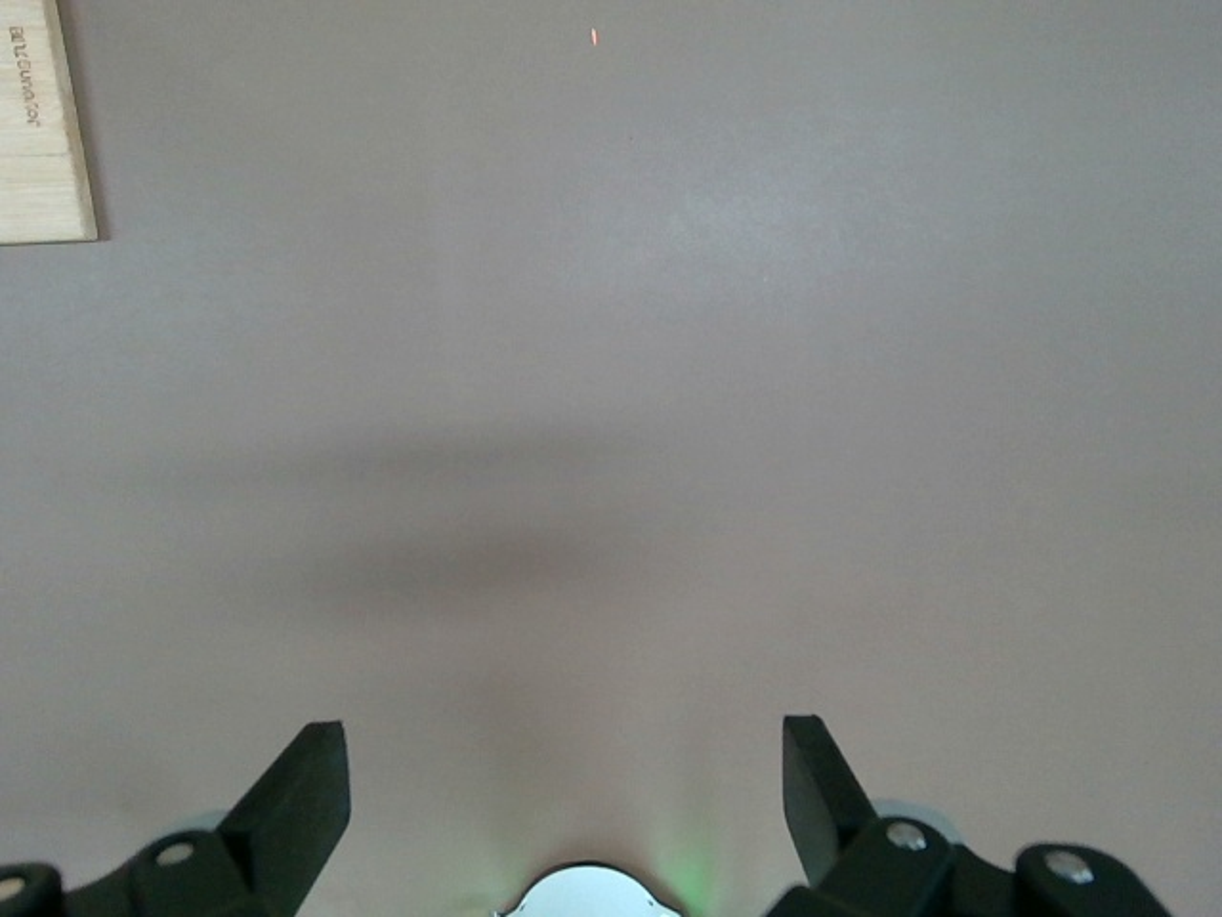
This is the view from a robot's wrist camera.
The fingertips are 0.48m off the table.
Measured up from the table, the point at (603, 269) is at 0.00m.
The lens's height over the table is 0.63m.
